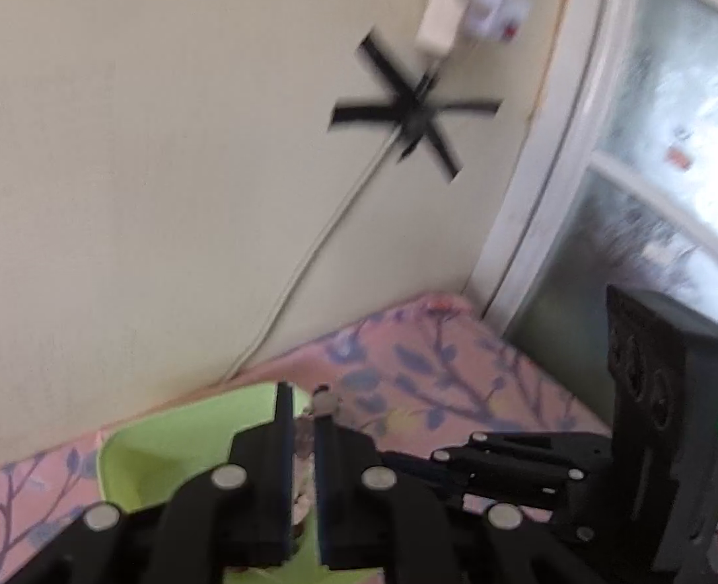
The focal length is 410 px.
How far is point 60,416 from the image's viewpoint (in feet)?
0.782

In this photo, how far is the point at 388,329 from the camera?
0.472m

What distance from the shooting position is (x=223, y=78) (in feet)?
0.633

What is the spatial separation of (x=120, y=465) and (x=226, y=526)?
238mm

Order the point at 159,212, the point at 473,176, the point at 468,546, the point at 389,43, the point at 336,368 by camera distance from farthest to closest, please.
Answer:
the point at 473,176 > the point at 336,368 > the point at 389,43 > the point at 159,212 > the point at 468,546

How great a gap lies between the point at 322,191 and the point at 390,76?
10.3 centimetres

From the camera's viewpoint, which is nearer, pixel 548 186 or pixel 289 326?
pixel 289 326

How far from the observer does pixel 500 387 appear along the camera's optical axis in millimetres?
445

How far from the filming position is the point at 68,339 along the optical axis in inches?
8.35

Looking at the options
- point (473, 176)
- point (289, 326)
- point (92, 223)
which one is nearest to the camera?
point (92, 223)

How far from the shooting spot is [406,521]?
68 millimetres

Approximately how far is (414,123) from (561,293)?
0.372 meters

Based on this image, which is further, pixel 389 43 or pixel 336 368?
pixel 336 368

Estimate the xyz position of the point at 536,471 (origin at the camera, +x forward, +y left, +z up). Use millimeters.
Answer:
(150, -78, -74)

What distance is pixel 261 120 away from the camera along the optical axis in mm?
227

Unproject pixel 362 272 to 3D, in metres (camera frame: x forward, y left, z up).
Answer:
(0.400, -0.004, 0.019)

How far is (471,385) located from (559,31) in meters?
0.447

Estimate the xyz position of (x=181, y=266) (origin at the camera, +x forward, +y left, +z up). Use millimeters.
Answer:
(249, 115, 18)

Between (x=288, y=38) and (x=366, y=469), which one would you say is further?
(x=288, y=38)

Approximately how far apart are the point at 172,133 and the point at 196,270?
0.325 feet

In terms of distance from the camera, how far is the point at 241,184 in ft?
0.803

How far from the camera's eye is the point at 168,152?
0.647ft

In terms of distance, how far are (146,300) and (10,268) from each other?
97 mm
